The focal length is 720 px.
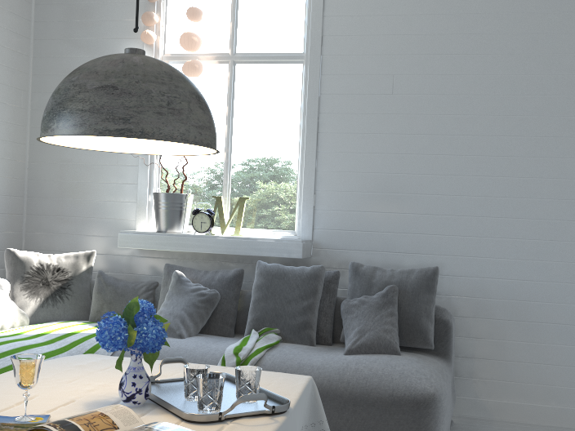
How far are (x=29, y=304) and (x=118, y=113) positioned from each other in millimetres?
3500

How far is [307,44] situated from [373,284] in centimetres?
197

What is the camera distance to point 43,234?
619 cm

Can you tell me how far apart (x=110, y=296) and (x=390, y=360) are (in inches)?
87.3

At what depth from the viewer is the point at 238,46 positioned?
584 centimetres

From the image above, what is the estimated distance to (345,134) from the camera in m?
5.52

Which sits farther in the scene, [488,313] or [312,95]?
[312,95]

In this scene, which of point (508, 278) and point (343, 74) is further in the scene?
point (343, 74)

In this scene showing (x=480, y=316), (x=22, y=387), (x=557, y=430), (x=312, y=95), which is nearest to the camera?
(x=22, y=387)

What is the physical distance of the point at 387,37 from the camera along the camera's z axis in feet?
17.9

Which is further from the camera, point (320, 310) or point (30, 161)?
point (30, 161)

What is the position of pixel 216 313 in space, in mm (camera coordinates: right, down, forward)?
(-509, 697, 5179)

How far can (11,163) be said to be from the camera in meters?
6.05

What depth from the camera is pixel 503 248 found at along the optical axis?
519 cm

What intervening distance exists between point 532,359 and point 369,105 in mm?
2218

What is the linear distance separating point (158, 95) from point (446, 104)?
3453mm

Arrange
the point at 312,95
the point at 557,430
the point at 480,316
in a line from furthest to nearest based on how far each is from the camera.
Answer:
the point at 312,95, the point at 480,316, the point at 557,430

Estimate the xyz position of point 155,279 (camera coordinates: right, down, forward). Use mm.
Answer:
(-1067, 521, 5913)

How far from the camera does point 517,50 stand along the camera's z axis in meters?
5.19

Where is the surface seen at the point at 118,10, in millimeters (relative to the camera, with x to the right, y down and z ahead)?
(-1385, -1681, 6050)

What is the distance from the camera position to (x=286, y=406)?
2430 millimetres

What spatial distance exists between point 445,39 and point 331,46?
862mm

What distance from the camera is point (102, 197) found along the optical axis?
6.06m
